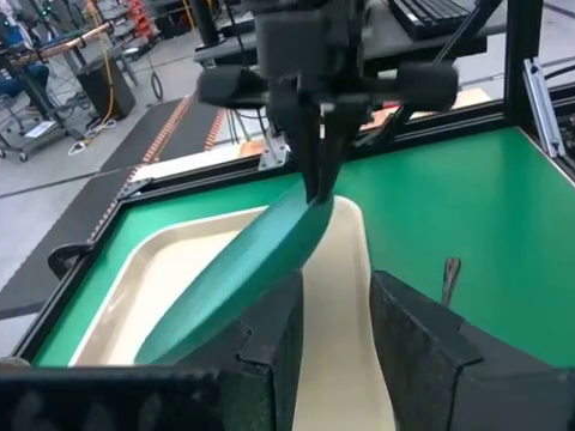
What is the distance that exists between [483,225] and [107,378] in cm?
52.8

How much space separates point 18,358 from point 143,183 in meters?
0.409

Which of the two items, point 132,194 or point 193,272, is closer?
point 193,272

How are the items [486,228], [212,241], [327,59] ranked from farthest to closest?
[212,241]
[486,228]
[327,59]

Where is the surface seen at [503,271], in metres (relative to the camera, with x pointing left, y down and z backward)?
(-0.245, 0.063, -0.427)

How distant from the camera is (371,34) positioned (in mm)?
1062

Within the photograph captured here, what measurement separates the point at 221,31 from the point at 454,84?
0.959m

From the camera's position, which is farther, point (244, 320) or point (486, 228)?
point (486, 228)

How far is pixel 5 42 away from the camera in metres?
3.889

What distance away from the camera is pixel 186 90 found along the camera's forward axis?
4489 millimetres

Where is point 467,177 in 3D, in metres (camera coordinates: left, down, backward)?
(-0.272, -0.057, -0.574)

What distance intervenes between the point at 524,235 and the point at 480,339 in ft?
1.537

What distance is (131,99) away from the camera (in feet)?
15.017

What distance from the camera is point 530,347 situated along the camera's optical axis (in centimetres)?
35.2

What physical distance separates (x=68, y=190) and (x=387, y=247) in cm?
331.7

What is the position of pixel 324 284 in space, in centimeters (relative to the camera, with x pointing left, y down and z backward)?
(-4.6, 8.7, -48.6)

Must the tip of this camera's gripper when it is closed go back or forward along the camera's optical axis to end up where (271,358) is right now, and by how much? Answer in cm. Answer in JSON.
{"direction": "back", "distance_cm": 4.9}

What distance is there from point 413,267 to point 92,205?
2868mm

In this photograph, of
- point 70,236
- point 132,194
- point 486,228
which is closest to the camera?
point 486,228

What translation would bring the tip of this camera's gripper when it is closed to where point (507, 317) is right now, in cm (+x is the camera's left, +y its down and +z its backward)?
(-20.9, 8.4, -27.3)

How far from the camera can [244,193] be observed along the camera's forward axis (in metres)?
0.718

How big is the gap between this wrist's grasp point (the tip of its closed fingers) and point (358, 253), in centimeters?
40.7

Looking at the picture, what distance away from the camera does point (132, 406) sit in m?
0.036

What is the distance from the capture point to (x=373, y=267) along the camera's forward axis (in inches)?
19.16

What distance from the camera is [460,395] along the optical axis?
5.7 cm

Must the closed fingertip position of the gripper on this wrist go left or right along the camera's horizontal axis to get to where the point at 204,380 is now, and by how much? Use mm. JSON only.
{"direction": "left", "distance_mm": 22}
